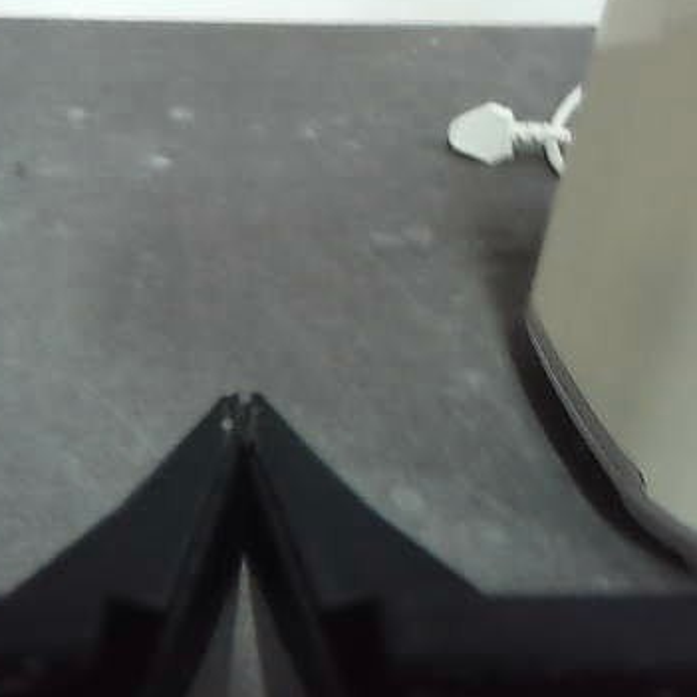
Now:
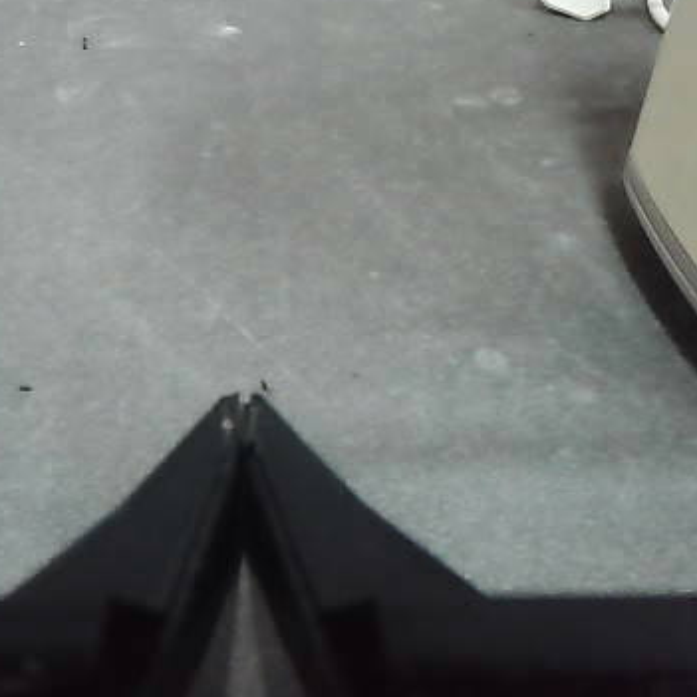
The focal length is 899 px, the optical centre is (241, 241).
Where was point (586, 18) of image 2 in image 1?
[491, 163]
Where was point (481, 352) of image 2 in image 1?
[398, 490]
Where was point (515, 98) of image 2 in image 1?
[427, 236]
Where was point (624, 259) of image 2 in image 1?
[528, 397]
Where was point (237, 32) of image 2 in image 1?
[169, 164]
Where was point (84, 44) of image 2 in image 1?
[19, 172]
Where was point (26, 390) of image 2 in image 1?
out of view
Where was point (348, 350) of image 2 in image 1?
hidden
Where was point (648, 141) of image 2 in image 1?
[546, 290]
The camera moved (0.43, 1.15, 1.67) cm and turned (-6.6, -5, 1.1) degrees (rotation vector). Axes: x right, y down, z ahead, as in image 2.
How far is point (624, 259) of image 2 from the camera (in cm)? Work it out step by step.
Same point in image 1: (528, 397)
Lens distortion: small
Without the rotation = (528, 397) rotated by (6.6, 5, -1.1) degrees = (615, 289)
Disparity in y = 289 - 259 = 30 px
Pixels from centre = 289 - 241 = 48 px
Depth = (focal length * move down - pixels from centre * move ahead) / disparity = (899 * 1.15 - 48 * 1.67) / 30 = (1033.85 - 80.16) / 30 = 953.69 / 30 = 31.8 cm
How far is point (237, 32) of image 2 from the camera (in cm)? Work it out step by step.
Same point in image 1: (169, 164)
Lens distortion: small
Without the rotation = (169, 164) rotated by (6.6, 5, -1.1) degrees = (245, 59)
Disparity in y = 59 - 32 = 27 px
Pixels from centre = 59 - 241 = -182 px
Depth = (focal length * move down - pixels from centre * move ahead) / disparity = (899 * 1.15 - (-182) * 1.67) / 27 = (1033.85 - (-303.94)) / 27 = 1337.79 / 27 = 49.5 cm
